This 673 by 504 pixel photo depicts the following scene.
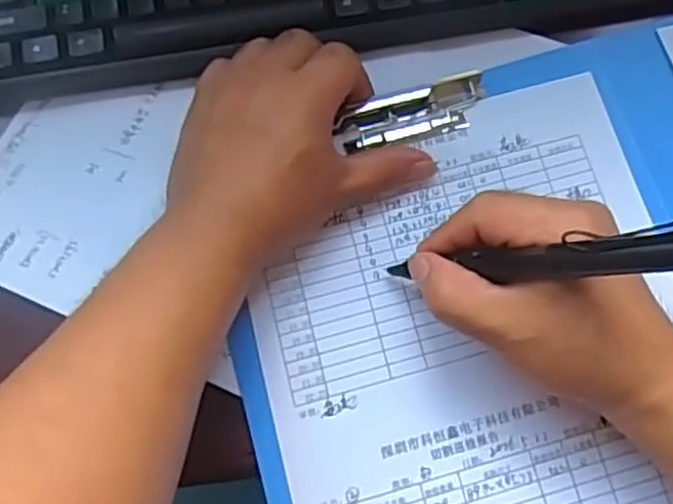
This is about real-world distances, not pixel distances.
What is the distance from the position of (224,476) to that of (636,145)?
0.269 m

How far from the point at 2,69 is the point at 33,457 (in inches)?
9.37

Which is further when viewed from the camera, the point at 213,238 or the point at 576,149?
the point at 576,149

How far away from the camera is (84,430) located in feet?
0.776

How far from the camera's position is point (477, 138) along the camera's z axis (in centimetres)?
38.2

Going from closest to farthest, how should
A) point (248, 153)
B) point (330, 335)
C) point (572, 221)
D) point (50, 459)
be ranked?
point (50, 459) → point (572, 221) → point (248, 153) → point (330, 335)

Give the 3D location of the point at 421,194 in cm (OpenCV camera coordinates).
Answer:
(4.5, -3.1, 37.8)

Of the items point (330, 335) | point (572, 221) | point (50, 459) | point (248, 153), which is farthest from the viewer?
point (330, 335)

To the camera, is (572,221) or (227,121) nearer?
(572,221)

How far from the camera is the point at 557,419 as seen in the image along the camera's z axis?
34.9 centimetres

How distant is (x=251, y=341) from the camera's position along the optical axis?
1.184 ft

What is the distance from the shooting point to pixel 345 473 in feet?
1.138

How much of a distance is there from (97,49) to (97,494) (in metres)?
0.244

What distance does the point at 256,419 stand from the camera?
35.2cm

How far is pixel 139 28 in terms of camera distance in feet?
1.262

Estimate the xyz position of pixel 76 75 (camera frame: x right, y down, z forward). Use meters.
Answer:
(-0.139, -0.095, 0.387)

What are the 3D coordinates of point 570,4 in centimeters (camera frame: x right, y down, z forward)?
(13.4, -14.2, 39.2)

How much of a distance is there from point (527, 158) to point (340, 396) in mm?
158

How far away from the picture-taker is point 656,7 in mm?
392

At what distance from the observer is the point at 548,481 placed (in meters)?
0.342

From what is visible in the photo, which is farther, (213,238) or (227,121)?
(227,121)

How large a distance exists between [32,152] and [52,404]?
7.52 inches
